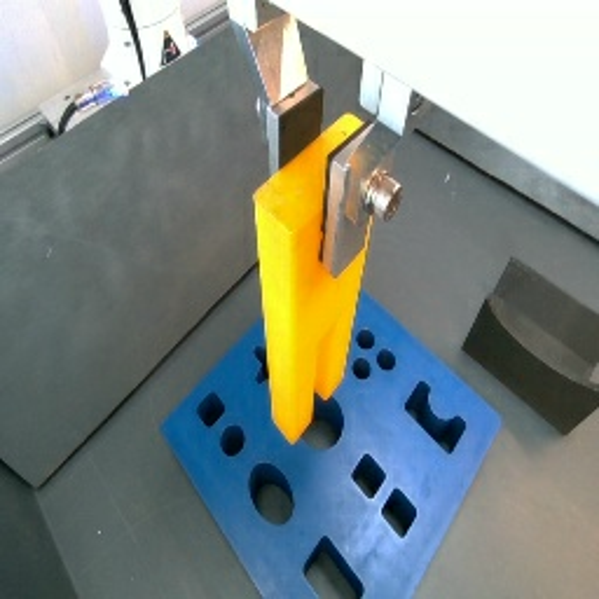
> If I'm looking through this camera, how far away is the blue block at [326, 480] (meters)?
0.320 meters
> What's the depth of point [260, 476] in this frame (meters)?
0.348 meters
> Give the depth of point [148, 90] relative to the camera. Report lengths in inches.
16.2 inches
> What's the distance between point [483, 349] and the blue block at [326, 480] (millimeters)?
215 millimeters
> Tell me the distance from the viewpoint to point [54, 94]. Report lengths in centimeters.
65.4 centimeters
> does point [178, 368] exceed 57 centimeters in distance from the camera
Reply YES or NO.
NO
